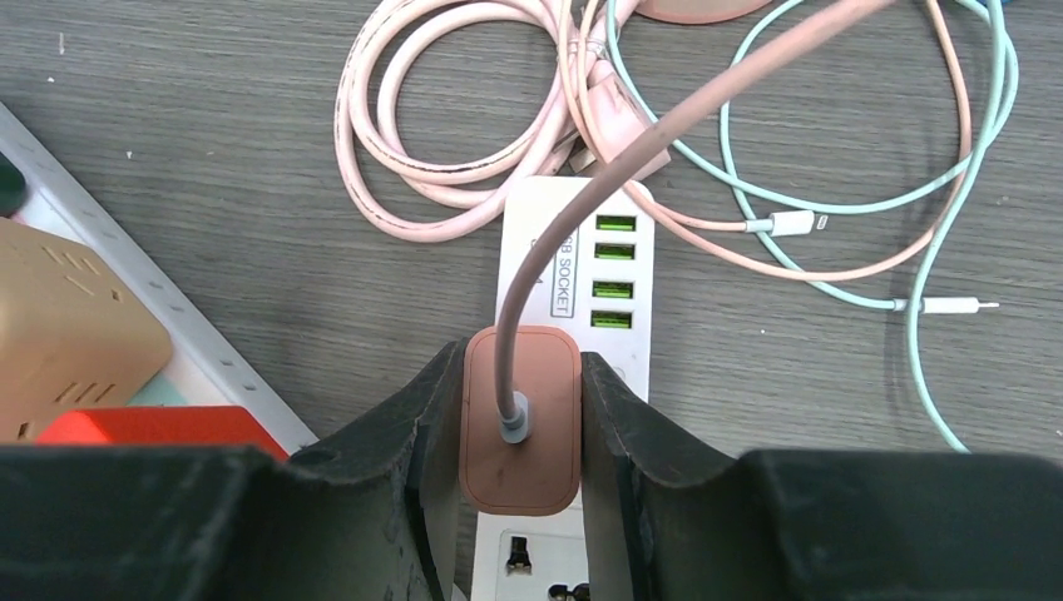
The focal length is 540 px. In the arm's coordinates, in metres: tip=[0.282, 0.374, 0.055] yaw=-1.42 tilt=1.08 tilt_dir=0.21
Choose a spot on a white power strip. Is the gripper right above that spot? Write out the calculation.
White power strip: at (592, 293)
Spot straight below the gripper: (523, 363)
Gap right in the picture ≈ 0.020 m
Gap up in the picture ≈ 0.023 m
Picture right, in the arm's axes = (cos(yaw), sin(yaw)) = (cos(-1.42), sin(-1.42)) = (0.150, -0.989)
Picture up, in the arm's axes = (-sin(yaw), cos(yaw)) = (0.989, 0.150)
Move = gap right * picture right + gap up * picture up = 0.020 * (0.150, -0.989) + 0.023 * (0.989, 0.150) = (0.026, -0.016) m
Goal = tip + move = (0.282, 0.374) + (0.026, -0.016) = (0.308, 0.358) m
Length of the move = sqrt(0.026^2 + (-0.016)^2) = 0.031 m
Lined up (within 0.02 m)? 0.031 >= 0.02, so no
